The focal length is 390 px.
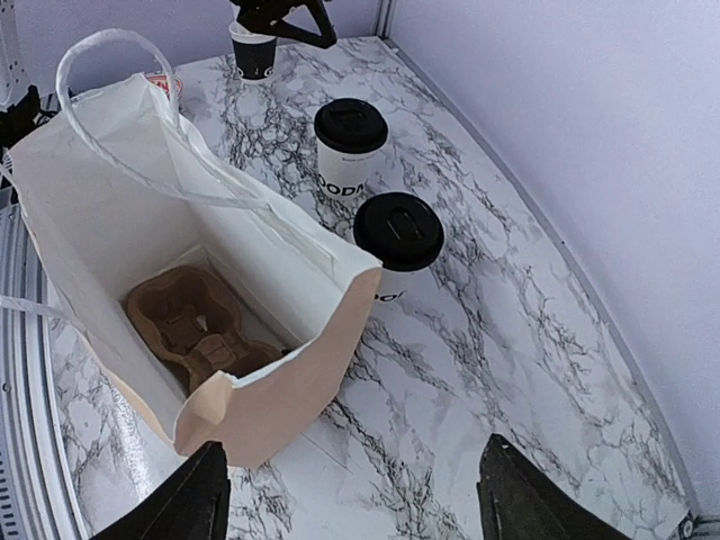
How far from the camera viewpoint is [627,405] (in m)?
0.42

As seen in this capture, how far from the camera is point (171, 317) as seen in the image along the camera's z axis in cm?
39.1

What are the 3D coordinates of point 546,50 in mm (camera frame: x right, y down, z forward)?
(293, -325, 468)

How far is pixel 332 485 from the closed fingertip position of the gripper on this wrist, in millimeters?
298

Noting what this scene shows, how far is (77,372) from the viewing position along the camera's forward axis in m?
0.35

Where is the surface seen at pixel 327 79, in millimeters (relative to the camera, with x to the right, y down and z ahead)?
(-44, -355, 675)

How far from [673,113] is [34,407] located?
32.60 inches

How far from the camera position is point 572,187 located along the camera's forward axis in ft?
1.69

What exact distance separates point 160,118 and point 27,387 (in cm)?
36.2

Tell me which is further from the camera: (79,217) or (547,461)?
(547,461)

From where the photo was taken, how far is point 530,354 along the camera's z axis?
1.446 ft

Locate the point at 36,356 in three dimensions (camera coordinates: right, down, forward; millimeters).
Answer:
(-380, 107, 354)

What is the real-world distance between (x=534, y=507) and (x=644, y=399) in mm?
545

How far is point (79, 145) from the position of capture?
0.21m

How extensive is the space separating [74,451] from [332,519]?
282mm

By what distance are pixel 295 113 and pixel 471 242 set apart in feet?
1.17

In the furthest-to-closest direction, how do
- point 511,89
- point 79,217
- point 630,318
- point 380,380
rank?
point 511,89
point 630,318
point 380,380
point 79,217

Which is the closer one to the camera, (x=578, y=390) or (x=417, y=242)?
(x=417, y=242)

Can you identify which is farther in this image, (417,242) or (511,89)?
(511,89)

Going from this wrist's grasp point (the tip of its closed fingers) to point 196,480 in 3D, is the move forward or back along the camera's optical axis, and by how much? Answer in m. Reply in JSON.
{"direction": "back", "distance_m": 0.021}

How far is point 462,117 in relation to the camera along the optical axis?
671 mm

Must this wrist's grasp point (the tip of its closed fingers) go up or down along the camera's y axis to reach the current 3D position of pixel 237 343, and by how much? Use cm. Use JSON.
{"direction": "down", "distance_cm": 2.4}

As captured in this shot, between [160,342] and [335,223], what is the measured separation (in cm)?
26.6

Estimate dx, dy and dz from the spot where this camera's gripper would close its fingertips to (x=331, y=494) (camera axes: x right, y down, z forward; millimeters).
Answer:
(-20, 171, 243)

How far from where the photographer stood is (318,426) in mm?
370

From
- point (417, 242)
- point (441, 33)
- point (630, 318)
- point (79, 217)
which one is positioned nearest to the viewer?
point (79, 217)

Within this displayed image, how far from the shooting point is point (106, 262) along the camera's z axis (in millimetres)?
292
